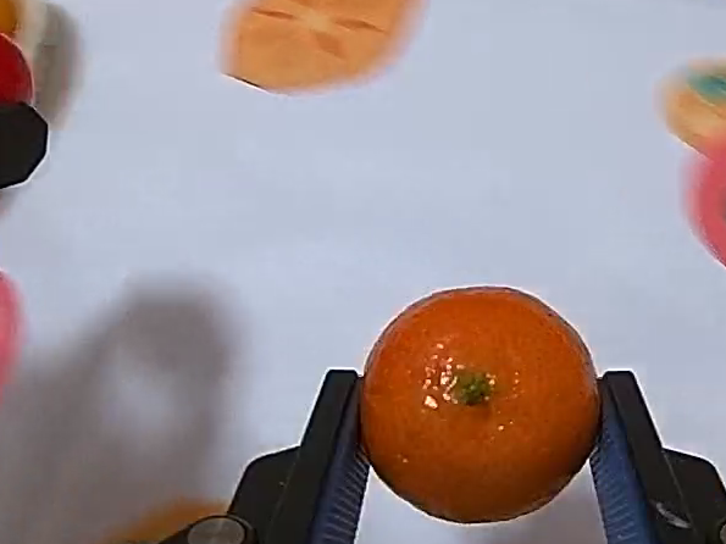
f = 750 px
1. Would the tangerine seen at [481, 390] need to be nudged right or left to be horizontally centred in the image?
(1) left
(2) right
1
2. Is a gripper opening of 5 cm too small to fit around the tangerine seen at [481, 390]?
(1) Yes
(2) No
2
